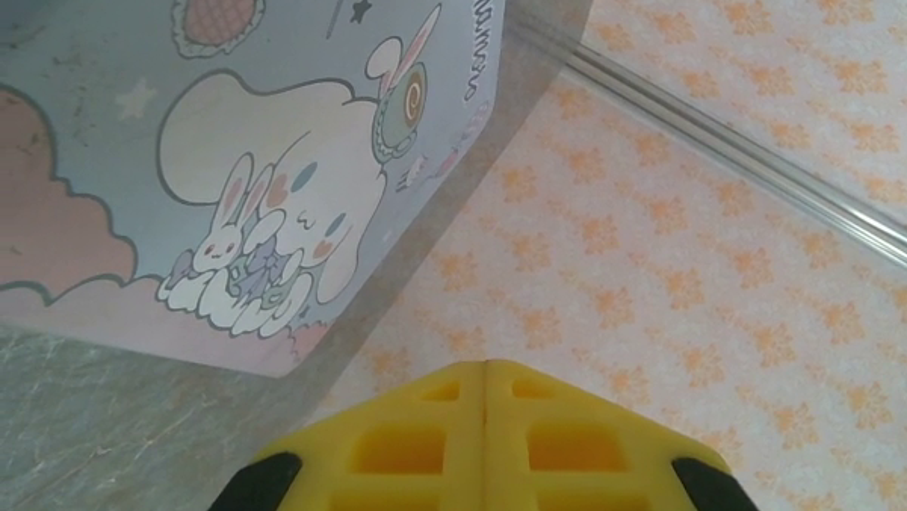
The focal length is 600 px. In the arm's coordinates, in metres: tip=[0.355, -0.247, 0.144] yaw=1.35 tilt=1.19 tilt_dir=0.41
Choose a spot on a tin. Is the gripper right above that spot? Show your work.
Tin: at (274, 79)
Where the gripper would land: (210, 199)
Gap right in the image: about 0.023 m
Gap up in the image: about 0.008 m
Image right, in the arm's axes = (cos(yaw), sin(yaw)) = (cos(1.35), sin(1.35)) = (0.219, 0.976)
Image up, in the arm's axes = (-sin(yaw), cos(yaw)) = (-0.976, 0.219)
Move = gap right * image right + gap up * image up = 0.023 * (0.219, 0.976) + 0.008 * (-0.976, 0.219) = (-0.003, 0.024) m
New position = tip + move = (0.355, -0.247) + (-0.003, 0.024) = (0.352, -0.223) m
Length of the move = sqrt((-0.003)^2 + 0.024^2) = 0.024 m
Lined up (within 0.02 m)? 0.024 >= 0.02, so no
